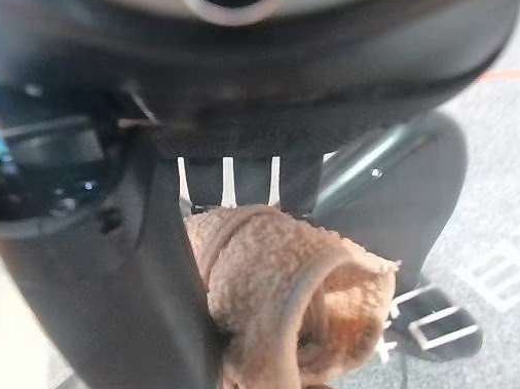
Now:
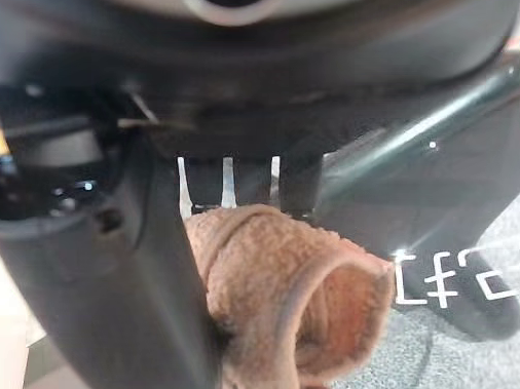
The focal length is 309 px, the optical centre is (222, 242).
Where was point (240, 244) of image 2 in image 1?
moved
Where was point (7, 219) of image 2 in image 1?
on the gripper
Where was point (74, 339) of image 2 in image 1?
on the gripper
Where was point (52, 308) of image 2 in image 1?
on the gripper
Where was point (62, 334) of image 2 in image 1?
on the gripper
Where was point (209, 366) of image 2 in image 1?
on the gripper
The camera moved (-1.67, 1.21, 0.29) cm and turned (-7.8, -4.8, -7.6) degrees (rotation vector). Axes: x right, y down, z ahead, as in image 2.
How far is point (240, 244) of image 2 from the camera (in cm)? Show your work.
In image 1: it moved, so can't triangulate
Depth ~ 9.1 cm
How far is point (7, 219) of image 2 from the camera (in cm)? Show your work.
In image 1: it moves with the camera, so can't triangulate
Depth ~ 5.6 cm
